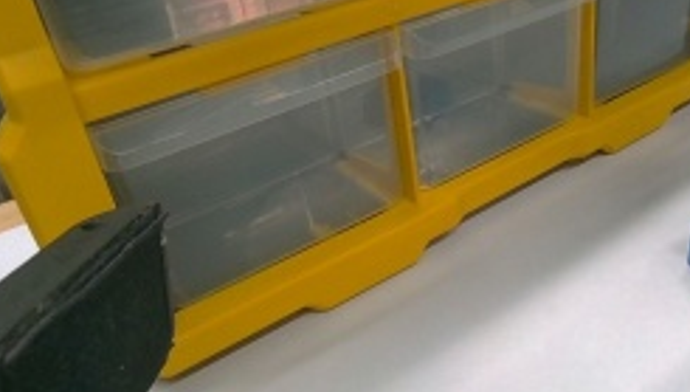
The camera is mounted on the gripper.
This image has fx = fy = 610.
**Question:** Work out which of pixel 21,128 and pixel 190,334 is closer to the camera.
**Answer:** pixel 21,128

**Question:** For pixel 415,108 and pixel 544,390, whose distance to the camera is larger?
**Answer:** pixel 415,108

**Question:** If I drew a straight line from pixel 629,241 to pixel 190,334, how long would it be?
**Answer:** 19.6 cm

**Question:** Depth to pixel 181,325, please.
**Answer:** 23.5 cm

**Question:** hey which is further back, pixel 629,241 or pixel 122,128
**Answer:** pixel 629,241

